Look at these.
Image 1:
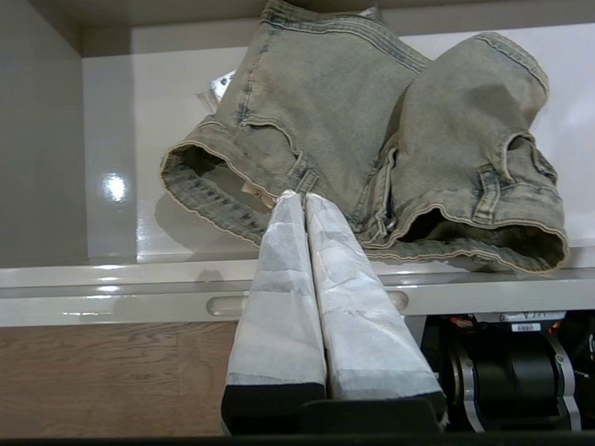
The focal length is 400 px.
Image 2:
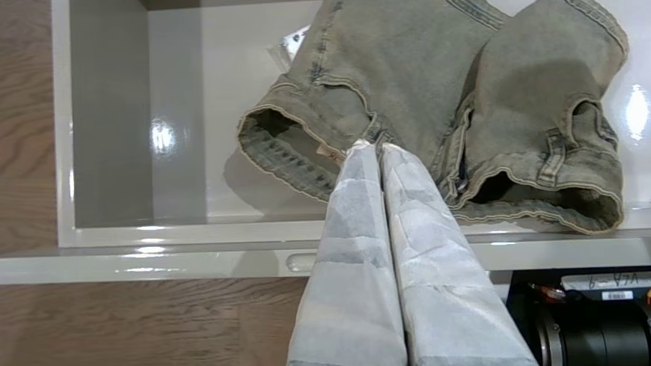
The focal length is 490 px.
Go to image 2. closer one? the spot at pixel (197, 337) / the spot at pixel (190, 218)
the spot at pixel (190, 218)

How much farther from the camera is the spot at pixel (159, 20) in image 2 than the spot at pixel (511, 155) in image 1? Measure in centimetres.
23.6 cm

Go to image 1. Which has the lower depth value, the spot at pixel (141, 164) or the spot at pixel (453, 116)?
the spot at pixel (453, 116)

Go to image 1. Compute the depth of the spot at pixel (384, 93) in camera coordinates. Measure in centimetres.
39.7 cm

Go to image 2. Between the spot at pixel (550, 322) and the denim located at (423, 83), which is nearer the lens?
the denim located at (423, 83)

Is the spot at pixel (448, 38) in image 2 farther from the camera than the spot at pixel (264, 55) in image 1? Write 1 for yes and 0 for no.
1

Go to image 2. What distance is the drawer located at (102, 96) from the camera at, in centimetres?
41.7 cm

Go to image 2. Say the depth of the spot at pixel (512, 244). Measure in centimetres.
29.6 cm

